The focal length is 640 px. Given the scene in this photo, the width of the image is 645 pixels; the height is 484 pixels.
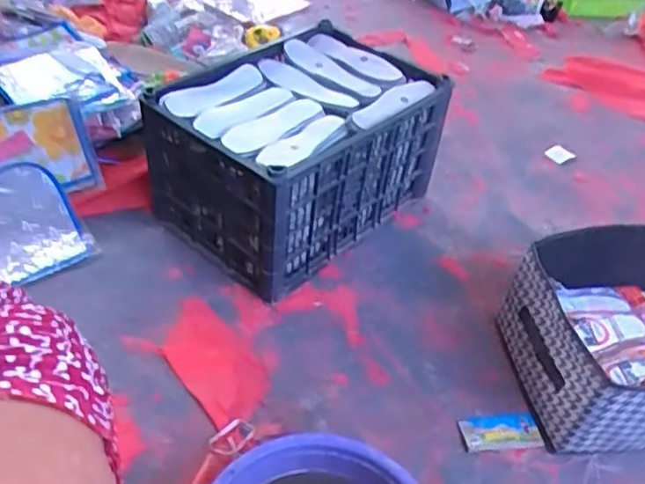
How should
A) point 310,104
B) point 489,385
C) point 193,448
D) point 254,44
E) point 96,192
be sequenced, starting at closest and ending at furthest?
point 193,448 → point 489,385 → point 310,104 → point 96,192 → point 254,44

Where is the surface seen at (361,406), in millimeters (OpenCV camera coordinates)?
(61, 259, 1015)

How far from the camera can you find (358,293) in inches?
48.06

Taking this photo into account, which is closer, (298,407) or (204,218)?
(298,407)

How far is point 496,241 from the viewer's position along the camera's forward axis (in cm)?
137.1

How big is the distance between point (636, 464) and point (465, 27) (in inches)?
58.69

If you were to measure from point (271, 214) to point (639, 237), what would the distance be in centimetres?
64.6

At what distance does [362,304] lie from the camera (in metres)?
1.214

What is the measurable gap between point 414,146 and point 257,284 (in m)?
0.411

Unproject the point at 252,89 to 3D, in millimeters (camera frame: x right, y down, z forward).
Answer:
(-133, -292, 1230)

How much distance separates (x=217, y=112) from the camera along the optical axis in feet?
3.744

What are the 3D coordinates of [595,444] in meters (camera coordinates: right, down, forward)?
(0.399, 0.297, 0.941)

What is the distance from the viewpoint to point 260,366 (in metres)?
1.028

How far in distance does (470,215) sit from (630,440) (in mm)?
555

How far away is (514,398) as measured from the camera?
3.393 ft

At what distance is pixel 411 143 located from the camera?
1244 millimetres

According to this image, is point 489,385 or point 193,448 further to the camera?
point 489,385

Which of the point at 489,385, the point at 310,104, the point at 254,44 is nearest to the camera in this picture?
the point at 489,385

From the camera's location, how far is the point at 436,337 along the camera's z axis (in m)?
1.166

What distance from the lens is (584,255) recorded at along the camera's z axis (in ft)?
3.652

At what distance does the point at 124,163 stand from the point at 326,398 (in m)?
0.727

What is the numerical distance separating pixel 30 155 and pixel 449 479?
1041 mm

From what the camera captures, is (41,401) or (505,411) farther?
(505,411)
